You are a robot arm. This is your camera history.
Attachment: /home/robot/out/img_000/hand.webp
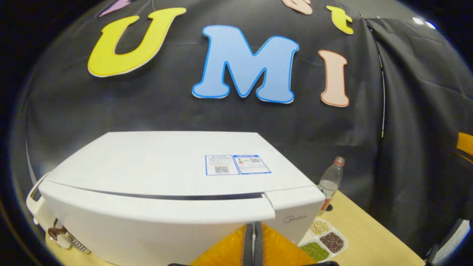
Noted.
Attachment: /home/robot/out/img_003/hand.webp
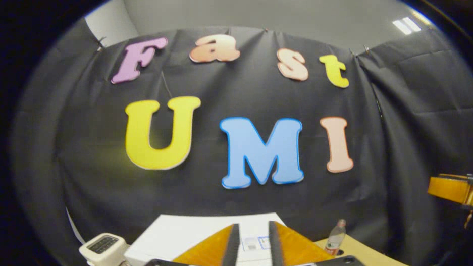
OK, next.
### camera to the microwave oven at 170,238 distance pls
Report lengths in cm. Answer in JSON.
{"result_cm": 31.7}

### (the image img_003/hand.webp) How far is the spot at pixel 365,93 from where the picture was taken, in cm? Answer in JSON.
{"result_cm": 79.3}

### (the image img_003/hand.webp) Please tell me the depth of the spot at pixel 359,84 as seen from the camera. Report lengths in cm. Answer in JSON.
{"result_cm": 83.6}

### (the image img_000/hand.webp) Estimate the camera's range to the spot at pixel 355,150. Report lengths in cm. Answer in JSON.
{"result_cm": 62.8}

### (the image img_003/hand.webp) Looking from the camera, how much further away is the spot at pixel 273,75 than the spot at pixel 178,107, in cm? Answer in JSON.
{"result_cm": 11.0}

